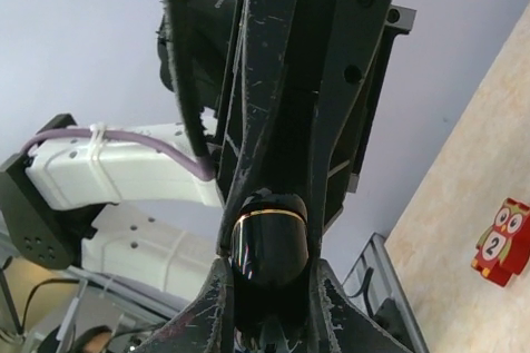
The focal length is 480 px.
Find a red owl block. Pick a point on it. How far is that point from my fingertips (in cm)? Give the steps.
Where the fingertips would meet: at (281, 268), depth ≈ 14.9 cm
Red owl block: at (504, 243), depth ≈ 39.9 cm
Forward = object depth − fingertip depth = 39.9 − 14.9 = 25.0 cm
Right of the fingertips ≈ 17.9 cm
Down from the fingertips ≈ 1.4 cm
Distance = √(forward² + right² + down²) = √(25.0² + 17.9² + 1.4²) = 30.8 cm
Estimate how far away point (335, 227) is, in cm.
80.6
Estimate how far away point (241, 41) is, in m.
0.201
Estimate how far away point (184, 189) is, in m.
0.373
